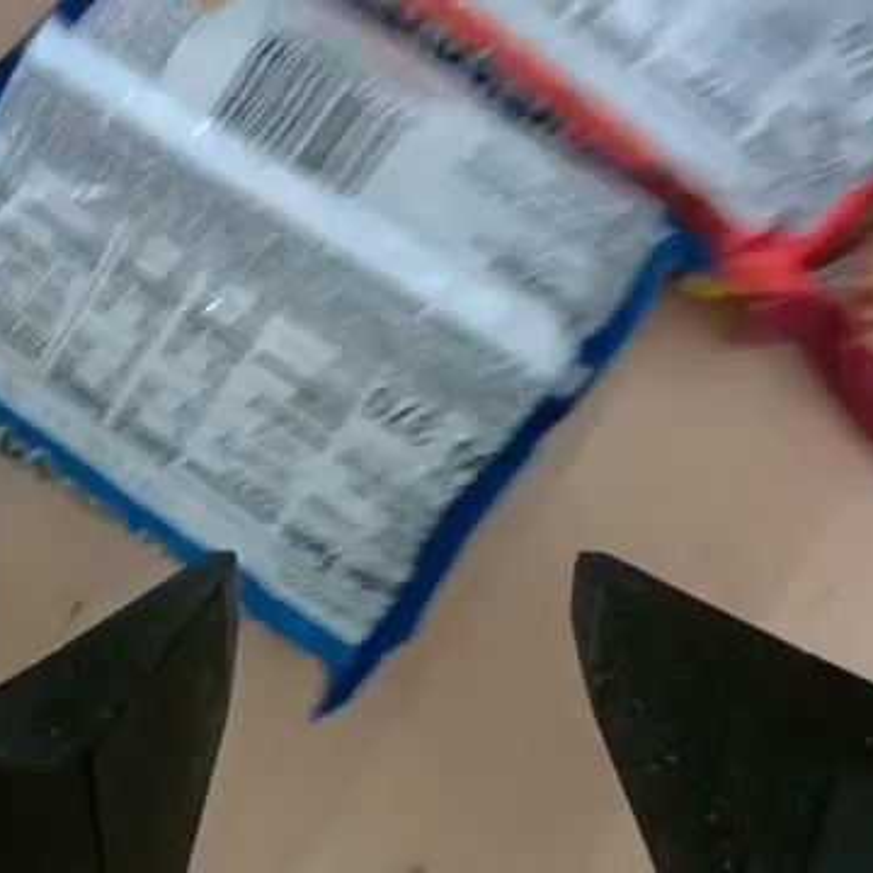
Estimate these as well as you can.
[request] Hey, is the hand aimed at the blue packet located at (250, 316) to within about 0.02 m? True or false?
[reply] False.
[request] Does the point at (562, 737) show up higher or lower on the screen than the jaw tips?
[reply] Lower.
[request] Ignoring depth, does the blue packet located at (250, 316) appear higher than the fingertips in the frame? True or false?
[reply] True.
